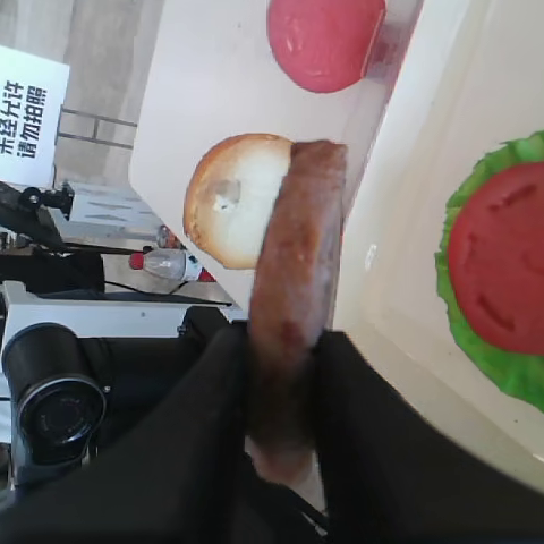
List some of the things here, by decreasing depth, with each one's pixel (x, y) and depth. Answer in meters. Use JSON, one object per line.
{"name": "plastic bottle", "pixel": [163, 263], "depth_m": 1.209}
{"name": "white tray", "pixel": [215, 76], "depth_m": 0.566}
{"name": "bread bun", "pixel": [232, 190], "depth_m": 0.354}
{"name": "red tomato slice", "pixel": [322, 45], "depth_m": 0.334}

